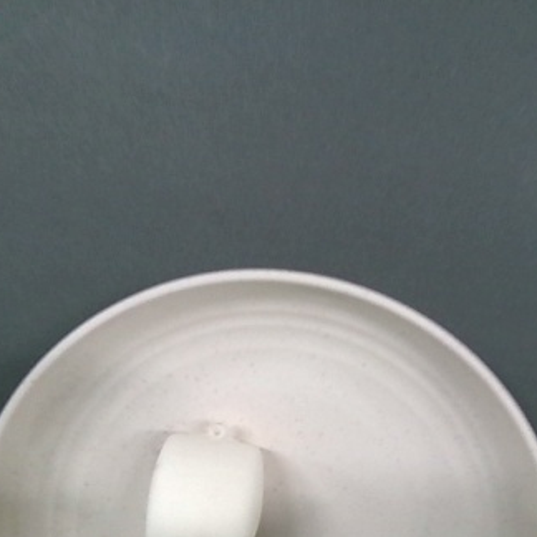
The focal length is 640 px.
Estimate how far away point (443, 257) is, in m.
0.222
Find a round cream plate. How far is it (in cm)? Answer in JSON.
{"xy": [388, 428], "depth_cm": 22.4}
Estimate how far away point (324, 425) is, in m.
0.226
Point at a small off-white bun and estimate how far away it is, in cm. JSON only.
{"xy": [208, 521], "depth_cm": 20.6}
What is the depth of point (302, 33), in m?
0.213
